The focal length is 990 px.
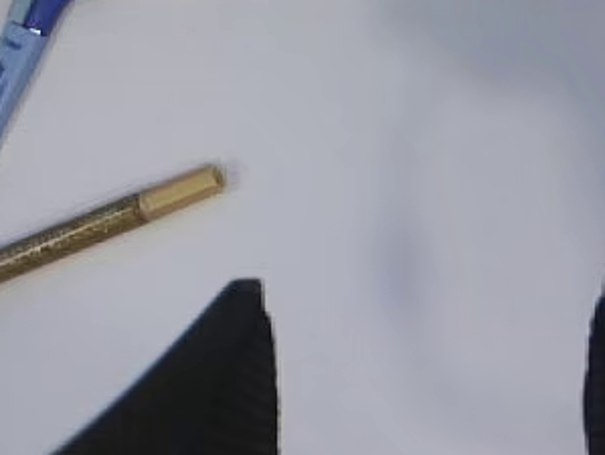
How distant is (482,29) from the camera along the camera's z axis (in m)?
0.397

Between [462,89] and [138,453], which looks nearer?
[138,453]

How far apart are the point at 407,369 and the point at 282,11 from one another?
0.516 feet

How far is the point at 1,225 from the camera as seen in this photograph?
1.483 ft

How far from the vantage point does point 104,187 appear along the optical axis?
440mm

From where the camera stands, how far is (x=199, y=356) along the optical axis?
10.0 cm

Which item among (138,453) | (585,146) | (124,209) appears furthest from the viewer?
(124,209)

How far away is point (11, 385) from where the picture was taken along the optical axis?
449mm

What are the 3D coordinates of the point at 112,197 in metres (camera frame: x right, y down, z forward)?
(-0.080, -0.014, 0.439)

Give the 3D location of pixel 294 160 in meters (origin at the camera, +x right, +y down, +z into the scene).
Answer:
(-0.004, -0.028, 0.418)

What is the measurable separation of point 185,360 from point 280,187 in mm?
321

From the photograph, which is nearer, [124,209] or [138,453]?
[138,453]

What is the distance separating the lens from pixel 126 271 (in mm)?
437

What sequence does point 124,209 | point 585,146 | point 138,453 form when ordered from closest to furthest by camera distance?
1. point 138,453
2. point 585,146
3. point 124,209

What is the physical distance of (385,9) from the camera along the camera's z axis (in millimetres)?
408

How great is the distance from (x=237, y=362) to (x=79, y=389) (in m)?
0.354

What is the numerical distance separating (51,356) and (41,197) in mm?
67

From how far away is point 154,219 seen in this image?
0.425m

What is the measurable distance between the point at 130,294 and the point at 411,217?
123mm

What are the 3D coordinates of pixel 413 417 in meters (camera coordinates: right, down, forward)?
(0.044, 0.075, 0.404)

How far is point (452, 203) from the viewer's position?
1.313 feet

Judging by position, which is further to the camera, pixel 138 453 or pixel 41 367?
pixel 41 367

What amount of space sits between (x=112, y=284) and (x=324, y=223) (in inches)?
3.70
